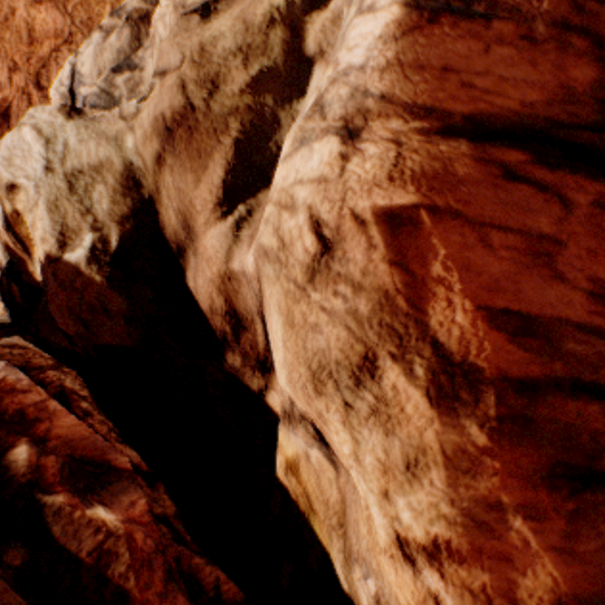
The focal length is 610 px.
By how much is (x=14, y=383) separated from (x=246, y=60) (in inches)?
190

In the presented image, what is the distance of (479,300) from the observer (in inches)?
171

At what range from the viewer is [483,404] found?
4.31m

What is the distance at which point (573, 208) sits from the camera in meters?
5.18

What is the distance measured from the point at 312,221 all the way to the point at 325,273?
0.41 metres

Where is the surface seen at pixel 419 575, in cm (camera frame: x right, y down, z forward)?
(88, 207, 458)

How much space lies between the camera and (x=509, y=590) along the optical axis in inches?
168

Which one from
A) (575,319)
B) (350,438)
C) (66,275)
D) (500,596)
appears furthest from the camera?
(66,275)

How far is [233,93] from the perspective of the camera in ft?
25.4

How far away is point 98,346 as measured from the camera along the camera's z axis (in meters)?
9.08

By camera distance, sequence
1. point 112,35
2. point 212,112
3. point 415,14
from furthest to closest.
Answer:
point 112,35, point 212,112, point 415,14

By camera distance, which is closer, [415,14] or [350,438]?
[350,438]

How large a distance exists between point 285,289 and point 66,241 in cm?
524

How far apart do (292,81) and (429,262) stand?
166 inches

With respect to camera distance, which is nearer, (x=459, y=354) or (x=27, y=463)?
(x=459, y=354)

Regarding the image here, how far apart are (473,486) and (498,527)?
33 cm

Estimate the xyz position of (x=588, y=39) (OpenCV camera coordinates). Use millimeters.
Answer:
(2736, -2505, 6084)

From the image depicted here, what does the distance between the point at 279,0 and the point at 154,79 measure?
2088 mm

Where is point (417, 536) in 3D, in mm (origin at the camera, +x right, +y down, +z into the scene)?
(852, 1745, 4495)

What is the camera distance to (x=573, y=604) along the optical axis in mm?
4152

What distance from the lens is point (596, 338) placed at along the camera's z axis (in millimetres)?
4672

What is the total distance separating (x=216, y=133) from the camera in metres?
7.77

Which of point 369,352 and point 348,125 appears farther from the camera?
point 348,125
